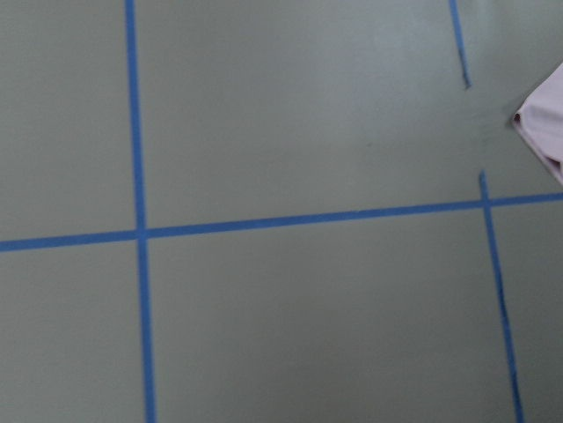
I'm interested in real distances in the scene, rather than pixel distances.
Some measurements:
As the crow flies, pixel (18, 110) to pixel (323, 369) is 0.407 m.
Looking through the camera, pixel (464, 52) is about 0.526 m away.
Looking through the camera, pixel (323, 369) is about 0.433 m away.
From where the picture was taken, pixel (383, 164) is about 0.481 m away.
